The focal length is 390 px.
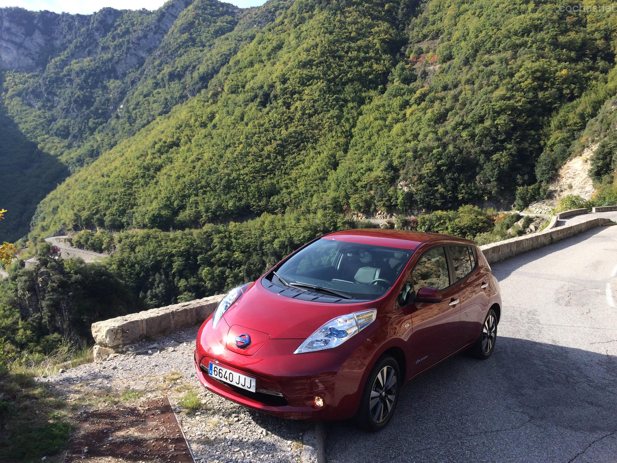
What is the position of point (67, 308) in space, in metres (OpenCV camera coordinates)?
(-18.14, 5.80, 29.30)

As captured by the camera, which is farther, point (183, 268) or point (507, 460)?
point (183, 268)

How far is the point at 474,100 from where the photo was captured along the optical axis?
67.1m

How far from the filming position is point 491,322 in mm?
4910

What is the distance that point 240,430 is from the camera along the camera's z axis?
3.05 metres

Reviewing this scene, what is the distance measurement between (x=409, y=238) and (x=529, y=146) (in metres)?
63.8

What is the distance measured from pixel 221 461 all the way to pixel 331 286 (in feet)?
5.37

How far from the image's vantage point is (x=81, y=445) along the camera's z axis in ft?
8.70

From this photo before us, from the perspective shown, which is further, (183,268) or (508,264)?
(183,268)

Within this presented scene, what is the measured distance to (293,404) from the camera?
9.18 feet

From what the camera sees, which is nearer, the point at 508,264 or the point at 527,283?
the point at 527,283

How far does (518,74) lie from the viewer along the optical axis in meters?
63.4

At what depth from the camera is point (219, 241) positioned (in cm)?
6222

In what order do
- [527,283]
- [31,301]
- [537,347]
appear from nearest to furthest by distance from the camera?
[537,347]
[527,283]
[31,301]

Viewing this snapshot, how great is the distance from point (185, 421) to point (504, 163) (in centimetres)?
6234

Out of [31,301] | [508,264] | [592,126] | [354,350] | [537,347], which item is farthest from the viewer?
[592,126]

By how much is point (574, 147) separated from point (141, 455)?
61572mm

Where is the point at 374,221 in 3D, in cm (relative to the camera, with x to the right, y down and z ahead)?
(1125, -172, 6588)

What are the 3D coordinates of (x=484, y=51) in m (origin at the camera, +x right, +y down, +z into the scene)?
(34.17, -35.07, 75.69)

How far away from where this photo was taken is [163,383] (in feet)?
12.7

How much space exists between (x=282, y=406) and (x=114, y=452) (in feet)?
3.76

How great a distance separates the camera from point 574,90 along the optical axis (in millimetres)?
59219

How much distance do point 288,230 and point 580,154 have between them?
41.5 meters
